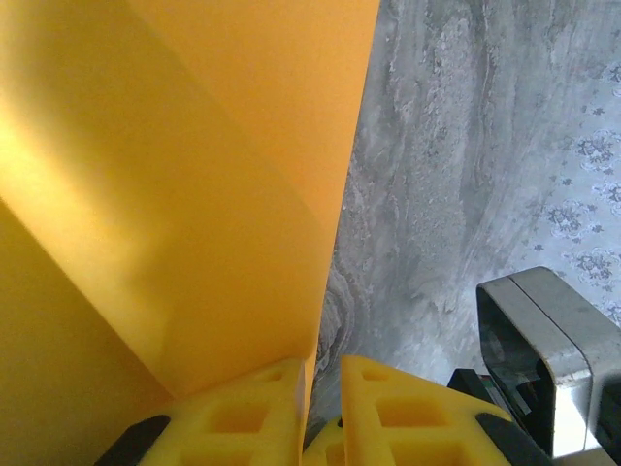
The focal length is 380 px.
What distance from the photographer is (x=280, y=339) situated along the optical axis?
0.290 feet

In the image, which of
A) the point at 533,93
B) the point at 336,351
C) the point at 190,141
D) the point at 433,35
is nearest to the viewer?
the point at 190,141

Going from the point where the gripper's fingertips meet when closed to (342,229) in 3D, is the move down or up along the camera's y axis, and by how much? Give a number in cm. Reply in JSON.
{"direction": "up", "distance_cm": 3.6}

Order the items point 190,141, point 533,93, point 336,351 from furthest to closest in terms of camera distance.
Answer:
point 533,93 → point 336,351 → point 190,141

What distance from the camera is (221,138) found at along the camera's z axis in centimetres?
6.1

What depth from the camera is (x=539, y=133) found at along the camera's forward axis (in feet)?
1.01

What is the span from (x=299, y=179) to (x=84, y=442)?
0.06m

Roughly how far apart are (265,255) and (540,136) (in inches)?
12.93

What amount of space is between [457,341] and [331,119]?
35.3 cm

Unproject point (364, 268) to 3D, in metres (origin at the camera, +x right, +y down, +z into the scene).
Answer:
(0.017, 0.012, 0.135)

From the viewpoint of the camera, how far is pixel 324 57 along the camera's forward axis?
0.07 meters

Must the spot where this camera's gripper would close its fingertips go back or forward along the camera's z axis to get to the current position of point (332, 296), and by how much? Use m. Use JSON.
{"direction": "forward", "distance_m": 0.030}

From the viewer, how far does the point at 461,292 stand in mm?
297

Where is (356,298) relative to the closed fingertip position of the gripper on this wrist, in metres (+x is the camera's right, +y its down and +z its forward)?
(0.014, -0.011, 0.046)

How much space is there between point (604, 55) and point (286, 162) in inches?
23.68

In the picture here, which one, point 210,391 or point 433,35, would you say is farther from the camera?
point 433,35

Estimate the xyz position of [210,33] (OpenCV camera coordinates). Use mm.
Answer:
(-15, -29, 55)

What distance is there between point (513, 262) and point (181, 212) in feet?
1.79

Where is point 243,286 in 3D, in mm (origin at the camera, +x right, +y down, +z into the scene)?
(-14, 10, 75)

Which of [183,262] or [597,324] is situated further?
[597,324]

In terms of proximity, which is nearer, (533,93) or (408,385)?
(408,385)

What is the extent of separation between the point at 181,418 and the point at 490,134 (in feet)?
0.64

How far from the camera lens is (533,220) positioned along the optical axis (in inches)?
20.15

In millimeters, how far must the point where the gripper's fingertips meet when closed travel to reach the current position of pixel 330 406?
76

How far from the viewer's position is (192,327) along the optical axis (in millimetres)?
69

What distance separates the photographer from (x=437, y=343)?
0.30 metres

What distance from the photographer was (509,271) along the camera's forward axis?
527 millimetres
